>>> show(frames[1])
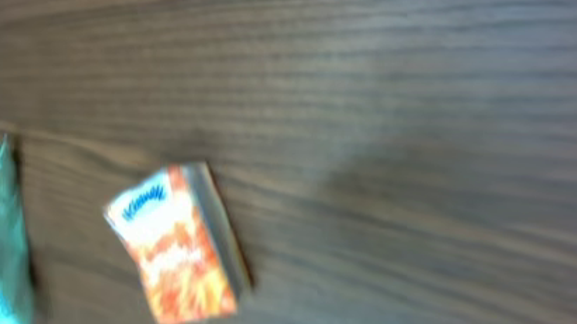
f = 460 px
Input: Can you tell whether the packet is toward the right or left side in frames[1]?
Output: left
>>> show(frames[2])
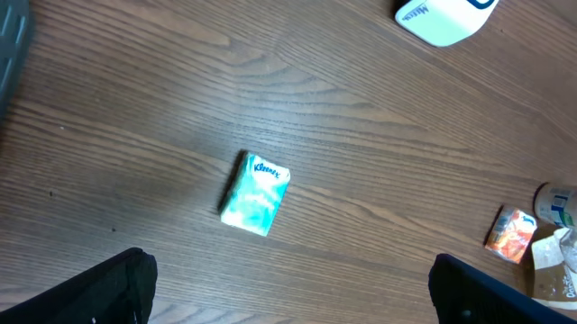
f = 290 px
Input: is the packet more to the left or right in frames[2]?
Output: right
